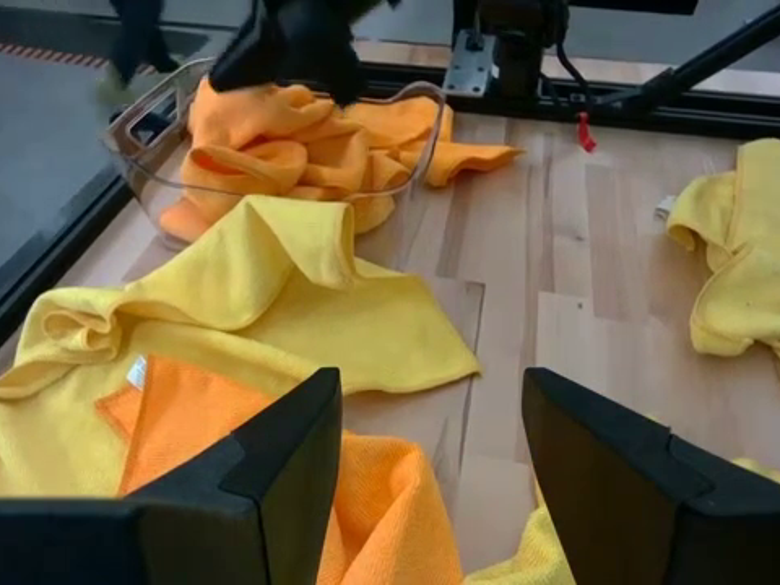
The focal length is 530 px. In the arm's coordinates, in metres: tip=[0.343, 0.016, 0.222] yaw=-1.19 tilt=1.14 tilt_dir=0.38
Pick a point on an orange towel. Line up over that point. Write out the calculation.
Orange towel: pixel (348, 504)
Spot straight below the gripper: below the picture
Offset right in the picture: about -0.032 m
Offset up in the picture: about 0.061 m
Picture right, in the arm's axes = (cos(yaw), sin(yaw)) = (cos(-1.19), sin(-1.19)) = (0.372, -0.928)
Picture up, in the arm's axes = (-sin(yaw), cos(yaw)) = (0.928, 0.372)
Move = offset right * picture right + offset up * picture up = -0.032 * (0.372, -0.928) + 0.061 * (0.928, 0.372) = (0.045, 0.052) m
Goal = tip + move = (0.343, 0.016) + (0.045, 0.052) = (0.388, 0.068) m
Distance to move = sqrt(0.045^2 + 0.052^2) = 0.069 m
Already lined up (within 0.02 m)? 0.069 >= 0.02, so no
